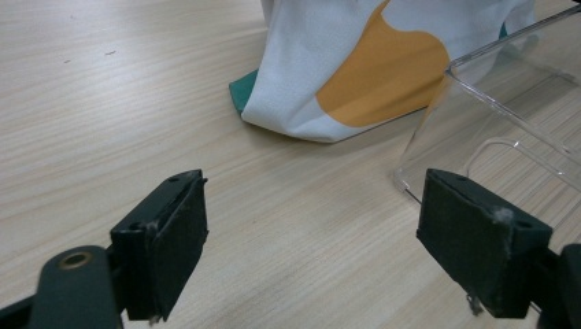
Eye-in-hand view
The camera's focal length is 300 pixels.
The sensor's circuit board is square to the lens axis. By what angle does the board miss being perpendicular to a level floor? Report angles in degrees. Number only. 50
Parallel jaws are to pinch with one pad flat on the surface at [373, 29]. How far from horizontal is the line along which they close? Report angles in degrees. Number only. 38
